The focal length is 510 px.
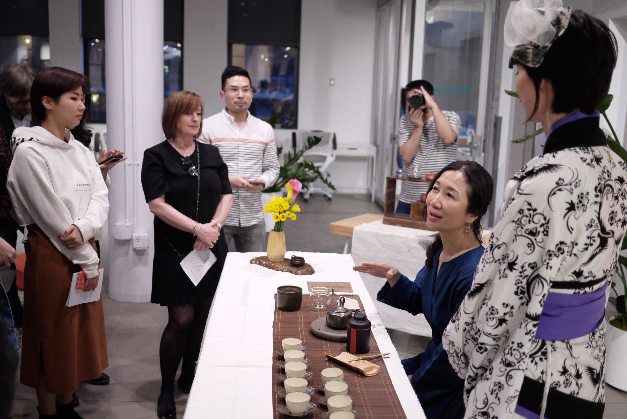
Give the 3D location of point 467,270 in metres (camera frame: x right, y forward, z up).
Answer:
(0.44, 1.46, -0.17)

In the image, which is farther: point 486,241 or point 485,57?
point 485,57

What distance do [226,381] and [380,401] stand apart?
0.37 metres

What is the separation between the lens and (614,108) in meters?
3.68

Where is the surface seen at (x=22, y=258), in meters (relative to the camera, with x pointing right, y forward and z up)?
(-1.52, 2.70, -0.26)

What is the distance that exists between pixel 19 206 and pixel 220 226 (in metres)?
0.79

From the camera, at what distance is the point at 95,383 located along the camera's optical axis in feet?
8.20

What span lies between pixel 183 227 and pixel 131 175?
135cm

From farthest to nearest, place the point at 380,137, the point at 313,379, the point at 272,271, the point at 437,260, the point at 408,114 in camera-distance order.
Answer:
the point at 380,137 → the point at 408,114 → the point at 272,271 → the point at 437,260 → the point at 313,379

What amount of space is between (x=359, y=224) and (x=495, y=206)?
190 cm

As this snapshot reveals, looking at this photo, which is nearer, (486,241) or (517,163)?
(486,241)

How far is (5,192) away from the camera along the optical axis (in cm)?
212

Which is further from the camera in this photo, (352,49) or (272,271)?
(352,49)

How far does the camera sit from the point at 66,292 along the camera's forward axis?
198cm

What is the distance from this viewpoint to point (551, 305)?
95 centimetres

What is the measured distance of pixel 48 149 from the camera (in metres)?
1.89

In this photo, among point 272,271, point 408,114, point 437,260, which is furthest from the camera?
point 408,114

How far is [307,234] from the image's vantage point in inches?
224

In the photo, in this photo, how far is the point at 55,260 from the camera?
1.95 metres

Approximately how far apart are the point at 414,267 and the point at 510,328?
6.30ft

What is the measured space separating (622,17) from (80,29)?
7.90 m

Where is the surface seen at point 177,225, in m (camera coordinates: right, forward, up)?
(-0.59, 2.22, -0.07)

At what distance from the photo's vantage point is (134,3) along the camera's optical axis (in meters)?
3.19
